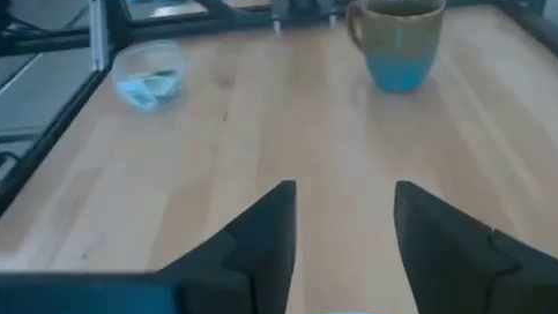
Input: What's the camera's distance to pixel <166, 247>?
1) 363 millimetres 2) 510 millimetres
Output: 1
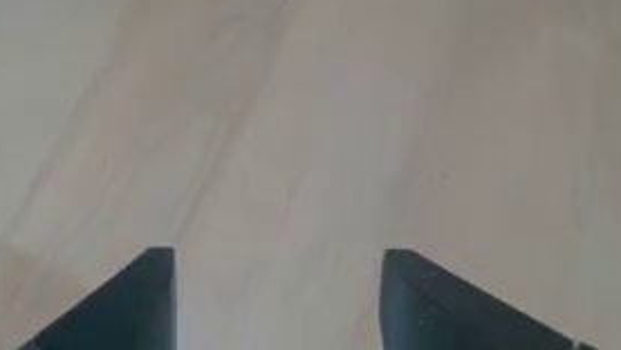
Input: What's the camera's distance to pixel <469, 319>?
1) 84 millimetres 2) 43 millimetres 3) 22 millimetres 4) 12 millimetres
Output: 1
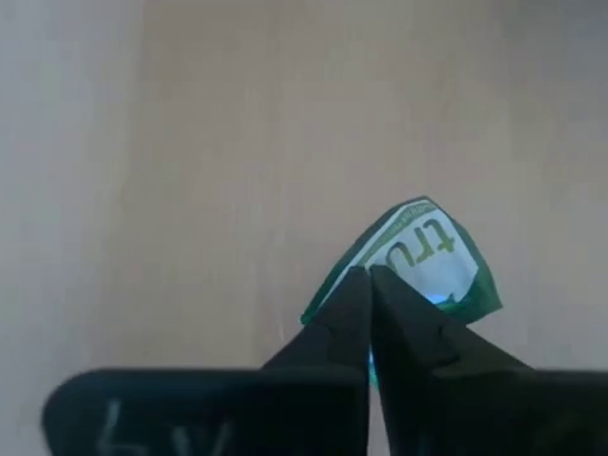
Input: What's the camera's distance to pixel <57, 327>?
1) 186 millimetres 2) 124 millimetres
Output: 2
